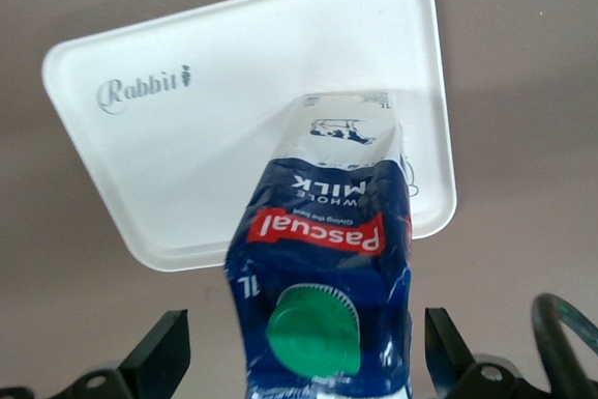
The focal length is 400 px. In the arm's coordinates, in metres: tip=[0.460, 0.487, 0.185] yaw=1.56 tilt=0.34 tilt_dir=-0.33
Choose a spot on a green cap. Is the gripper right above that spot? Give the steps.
Green cap: pixel (314, 322)
Spot straight below the gripper: (307, 315)
Offset right in the picture ≈ 0.007 m
Offset up in the picture ≈ 0.021 m
Picture right, in the arm's axes = (cos(yaw), sin(yaw)) = (cos(1.56), sin(1.56)) = (0.011, 1.000)
Picture up, in the arm's axes = (-sin(yaw), cos(yaw)) = (-1.000, 0.011)
Move = offset right × picture right + offset up × picture up = 0.007 × (0.011, 1.000) + 0.021 × (-1.000, 0.011) = (-0.021, 0.007) m
Goal = tip + move = (0.460, 0.487) + (-0.021, 0.007) = (0.439, 0.494) m
Distance to move = √((-0.021)² + 0.007²) = 0.022 m
Lined up (within 0.02 m)? 0.022 ≥ 0.02, so no
